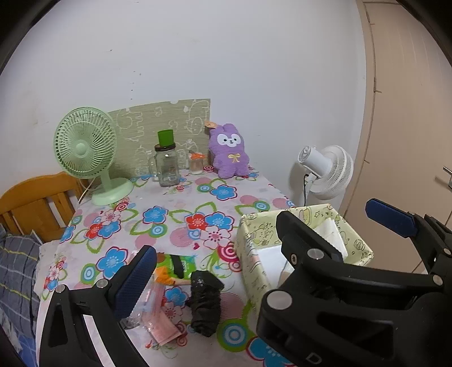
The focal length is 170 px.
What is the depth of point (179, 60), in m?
0.469
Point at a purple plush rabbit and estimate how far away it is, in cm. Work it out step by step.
Position in the image: (226, 144)
Opposite edges: (214, 155), (244, 147)
Size in the image = sqrt((244 - 214)**2 + (155 - 147)**2) = 31 px
Physical size ~ 11.5 cm
Depth = focal length * physical size / size in the image = 170 * 11.5 / 31 = 63.1 cm
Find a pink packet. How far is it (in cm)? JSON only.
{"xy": [159, 325], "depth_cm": 19.2}
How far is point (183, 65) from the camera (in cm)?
48.4
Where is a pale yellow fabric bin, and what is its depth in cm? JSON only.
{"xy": [256, 232], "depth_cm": 30.1}
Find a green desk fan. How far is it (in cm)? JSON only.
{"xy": [85, 144], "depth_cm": 32.3}
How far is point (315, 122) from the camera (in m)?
0.792
